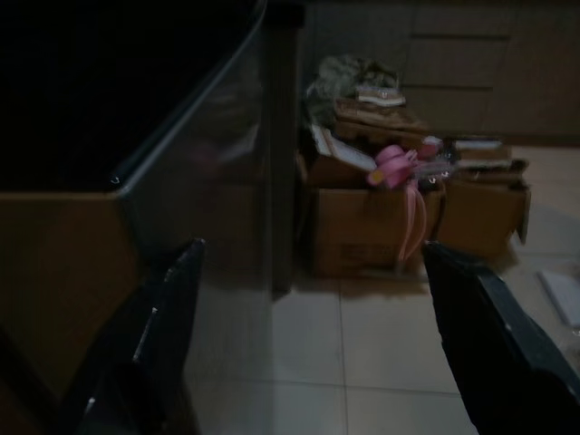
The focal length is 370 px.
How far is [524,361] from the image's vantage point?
0.212ft

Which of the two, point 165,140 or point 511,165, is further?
point 511,165

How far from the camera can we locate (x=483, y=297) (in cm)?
7.6

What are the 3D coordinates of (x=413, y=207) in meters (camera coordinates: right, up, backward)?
(0.337, 0.023, -1.020)

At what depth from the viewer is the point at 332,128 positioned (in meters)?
1.153

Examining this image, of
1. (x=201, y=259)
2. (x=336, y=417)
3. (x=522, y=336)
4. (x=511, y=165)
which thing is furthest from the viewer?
(x=511, y=165)

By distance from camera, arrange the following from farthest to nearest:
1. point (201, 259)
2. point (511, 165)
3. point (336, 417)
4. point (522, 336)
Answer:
point (511, 165), point (336, 417), point (201, 259), point (522, 336)

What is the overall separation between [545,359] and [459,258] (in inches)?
1.25

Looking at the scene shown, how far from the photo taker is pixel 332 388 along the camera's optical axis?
90.2cm

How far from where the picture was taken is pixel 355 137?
1115mm

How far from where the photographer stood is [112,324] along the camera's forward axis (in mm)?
70

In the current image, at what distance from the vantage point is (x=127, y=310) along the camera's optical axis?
0.073m

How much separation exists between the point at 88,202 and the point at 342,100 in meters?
1.268

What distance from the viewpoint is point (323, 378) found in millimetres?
920

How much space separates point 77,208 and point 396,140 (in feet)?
3.624

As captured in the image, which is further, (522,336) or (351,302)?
(351,302)

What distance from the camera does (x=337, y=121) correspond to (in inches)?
43.46

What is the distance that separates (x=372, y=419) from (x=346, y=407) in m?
0.064

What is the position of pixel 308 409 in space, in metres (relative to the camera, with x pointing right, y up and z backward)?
(0.039, -0.455, -0.860)

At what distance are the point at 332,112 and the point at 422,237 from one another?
0.485m

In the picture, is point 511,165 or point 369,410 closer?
point 369,410

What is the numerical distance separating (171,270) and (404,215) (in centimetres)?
101.9

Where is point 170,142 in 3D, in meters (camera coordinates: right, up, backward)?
(-0.039, 0.024, -0.120)
